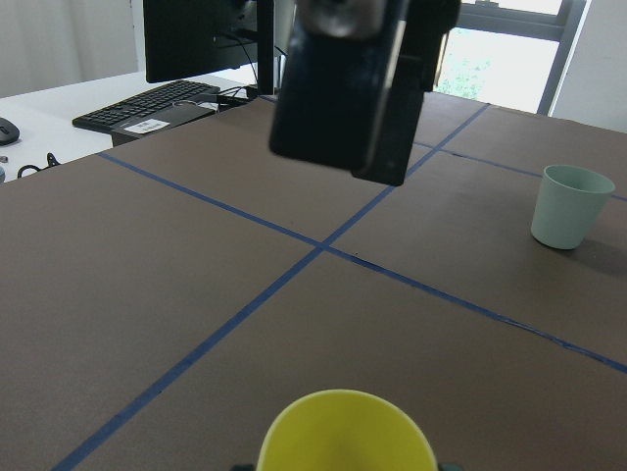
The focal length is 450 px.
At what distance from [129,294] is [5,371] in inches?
4.49

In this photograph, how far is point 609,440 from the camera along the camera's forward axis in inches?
13.08

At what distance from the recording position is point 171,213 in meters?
0.56

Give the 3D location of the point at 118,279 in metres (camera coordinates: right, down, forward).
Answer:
(-0.191, 0.041, 0.444)

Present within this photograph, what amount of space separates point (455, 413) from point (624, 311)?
0.25m

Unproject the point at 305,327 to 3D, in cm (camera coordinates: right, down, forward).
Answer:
(-0.7, 8.1, 40.8)

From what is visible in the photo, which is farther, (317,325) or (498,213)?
(498,213)

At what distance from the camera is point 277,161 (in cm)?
71.4

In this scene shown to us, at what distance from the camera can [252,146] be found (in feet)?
2.48

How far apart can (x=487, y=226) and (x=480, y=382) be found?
0.27 m

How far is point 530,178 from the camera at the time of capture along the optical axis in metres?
0.74

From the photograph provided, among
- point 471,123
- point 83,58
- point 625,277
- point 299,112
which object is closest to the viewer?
point 299,112

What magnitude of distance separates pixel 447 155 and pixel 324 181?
10.04 inches

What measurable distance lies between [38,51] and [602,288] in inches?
101.31

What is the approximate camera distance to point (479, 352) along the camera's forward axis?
0.40m

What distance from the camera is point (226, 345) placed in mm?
382

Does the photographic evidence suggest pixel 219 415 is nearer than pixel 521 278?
Yes

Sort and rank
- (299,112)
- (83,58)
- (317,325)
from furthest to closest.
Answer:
(83,58), (317,325), (299,112)

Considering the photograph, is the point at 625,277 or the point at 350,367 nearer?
the point at 350,367

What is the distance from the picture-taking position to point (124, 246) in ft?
1.61

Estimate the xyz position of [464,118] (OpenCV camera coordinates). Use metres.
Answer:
(0.329, -0.259, 0.989)

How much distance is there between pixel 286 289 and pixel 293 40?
0.37m

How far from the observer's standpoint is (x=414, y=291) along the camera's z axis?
0.46 metres
